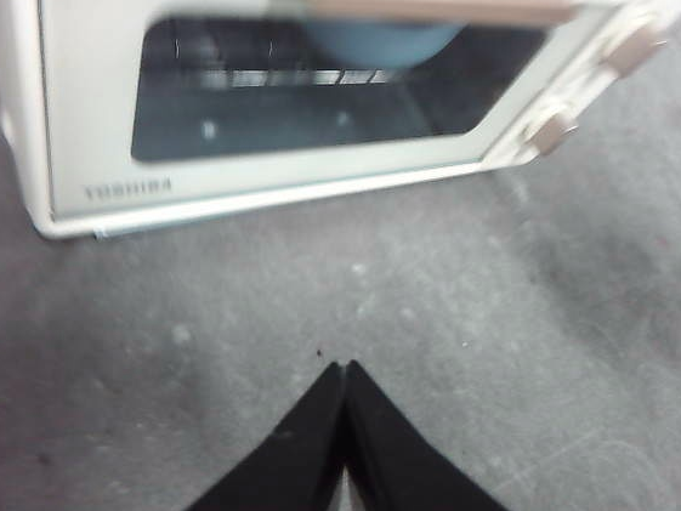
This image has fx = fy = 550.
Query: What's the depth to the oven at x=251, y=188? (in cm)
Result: 32.0
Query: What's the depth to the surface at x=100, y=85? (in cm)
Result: 20.7
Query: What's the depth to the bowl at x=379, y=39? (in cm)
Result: 28.0
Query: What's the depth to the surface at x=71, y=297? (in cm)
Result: 29.0
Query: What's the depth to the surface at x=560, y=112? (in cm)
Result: 38.3
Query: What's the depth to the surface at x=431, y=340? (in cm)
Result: 36.3
